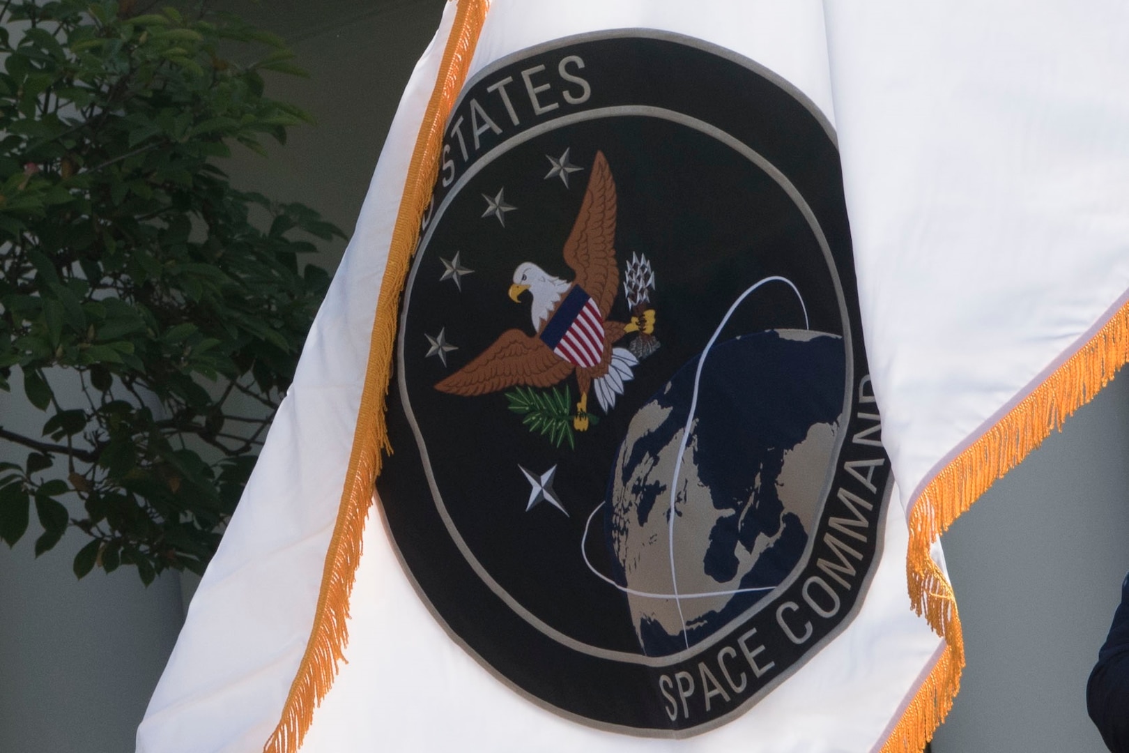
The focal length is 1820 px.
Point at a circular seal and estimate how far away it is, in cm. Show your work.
Position in the image: (637, 386)
Opposite edges: (626, 31), (648, 731)
Span in the image = √((648 − 626)² + (731 − 31)²) = 700 px
Physical span ≈ 71.0 cm
Distance from the camera = focal length × physical span / span in the image = 1820 × 71.0 / 700 = 184.6 cm
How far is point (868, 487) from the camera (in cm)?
167.3
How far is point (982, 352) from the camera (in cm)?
144.6
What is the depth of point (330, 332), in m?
2.080
